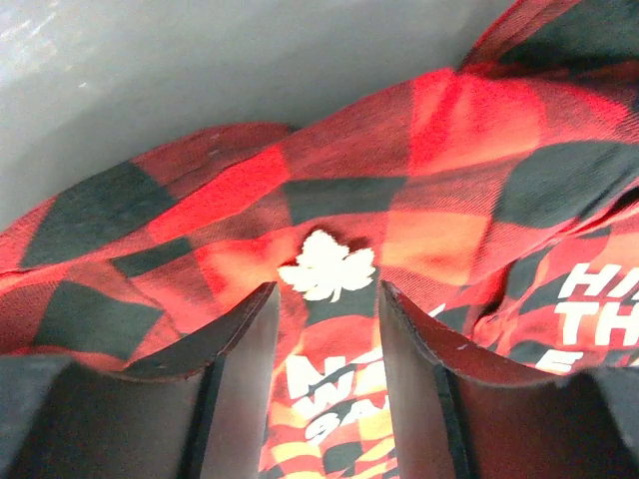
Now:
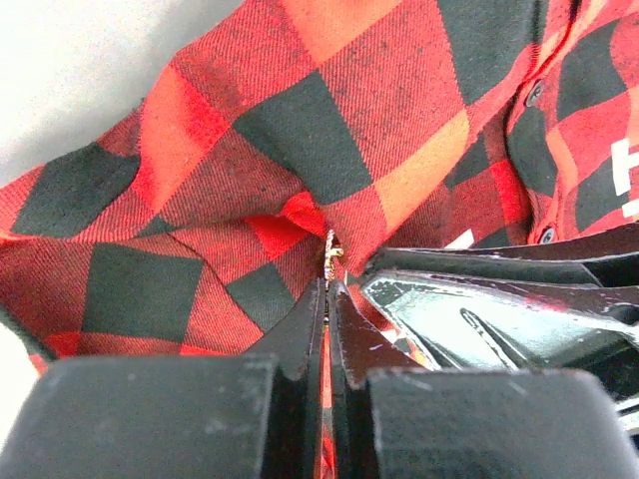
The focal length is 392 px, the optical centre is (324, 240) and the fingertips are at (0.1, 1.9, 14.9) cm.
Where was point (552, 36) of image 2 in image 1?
[593, 216]
